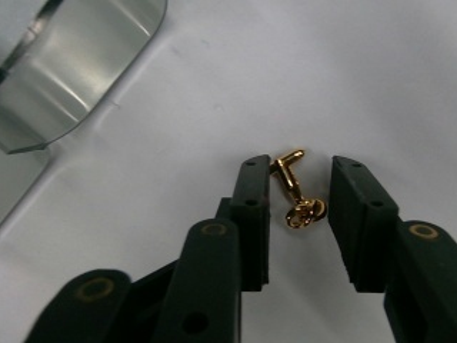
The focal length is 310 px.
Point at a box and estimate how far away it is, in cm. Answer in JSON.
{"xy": [64, 79], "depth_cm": 10.2}
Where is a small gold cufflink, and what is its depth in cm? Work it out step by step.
Location: (296, 195)
Edges: (283, 157), (309, 221)
Span in pixels = √((309 - 283)² + (221 - 157)²) = 69 px
Real span ≈ 2.5 cm
Depth = focal length · real span / span in pixels = 310 · 2.5 / 69 = 11.2 cm
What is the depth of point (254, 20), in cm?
10.0
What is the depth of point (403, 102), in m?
0.106
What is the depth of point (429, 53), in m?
0.103
